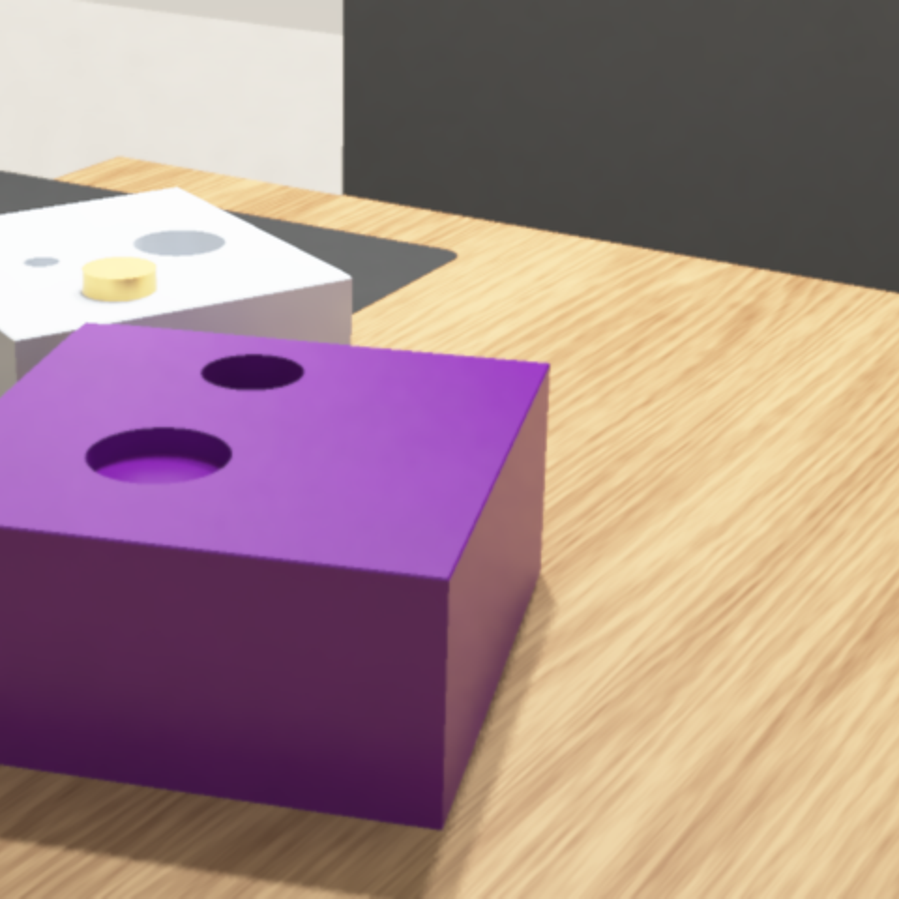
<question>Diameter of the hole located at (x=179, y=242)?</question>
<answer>0.032 metres.</answer>
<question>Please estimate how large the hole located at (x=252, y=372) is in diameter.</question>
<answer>0.029 metres.</answer>
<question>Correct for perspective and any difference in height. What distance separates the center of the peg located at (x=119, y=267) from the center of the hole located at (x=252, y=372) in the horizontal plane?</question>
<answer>0.093 metres.</answer>
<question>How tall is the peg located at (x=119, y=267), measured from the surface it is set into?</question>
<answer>0.007 metres.</answer>
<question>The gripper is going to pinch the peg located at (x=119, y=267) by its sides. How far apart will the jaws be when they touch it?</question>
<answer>0.024 metres.</answer>
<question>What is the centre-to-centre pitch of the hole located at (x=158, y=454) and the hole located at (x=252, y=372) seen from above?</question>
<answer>0.062 metres.</answer>
